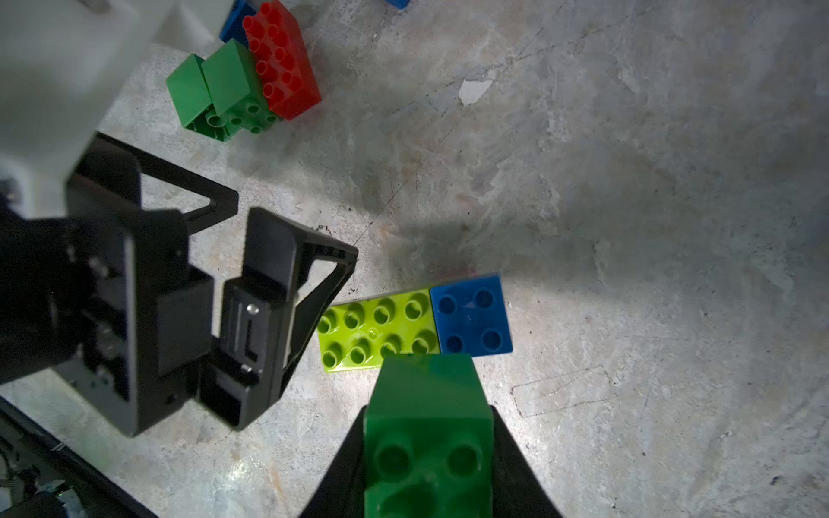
Query: Suppose a laser rangefinder on the camera measures both. Which reflection returns later, the dark green lego brick located at (x=425, y=404) or the lime brick located at (x=376, y=330)?
a) the dark green lego brick
b) the lime brick
Result: b) the lime brick
Query: Adding atmospheric haze in post, where far objects fade toward gray, which of the lime brick located at (x=376, y=330) or the dark green lego brick located at (x=425, y=404) would fade more toward gray?
a) the lime brick
b) the dark green lego brick
Result: a) the lime brick
Query: Scanning this photo from top to bottom, which of the blue brick located at (x=470, y=316) or the dark green lego brick located at (x=425, y=404) do you reach last?
a) the blue brick
b) the dark green lego brick
Result: b) the dark green lego brick
Query: If y counts upward from the bottom of the image, does max(y of the dark green lego brick located at (x=425, y=404), y of the blue brick located at (x=470, y=316)) equal the y of the dark green lego brick located at (x=425, y=404)?
a) yes
b) no
Result: b) no
